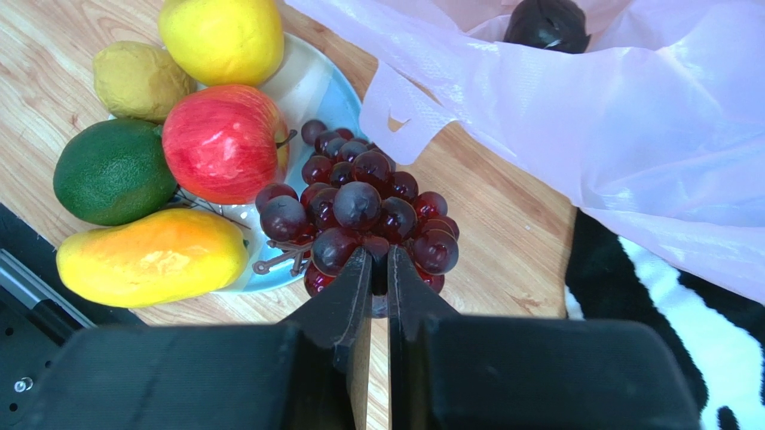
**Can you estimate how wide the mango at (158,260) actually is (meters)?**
0.057 m

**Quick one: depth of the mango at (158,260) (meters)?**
0.242 m

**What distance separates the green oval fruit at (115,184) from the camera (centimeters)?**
23.9 cm

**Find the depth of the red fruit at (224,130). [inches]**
8.8 in

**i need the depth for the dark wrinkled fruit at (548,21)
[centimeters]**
23.9 cm

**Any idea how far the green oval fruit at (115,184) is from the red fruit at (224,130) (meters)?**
0.082 m

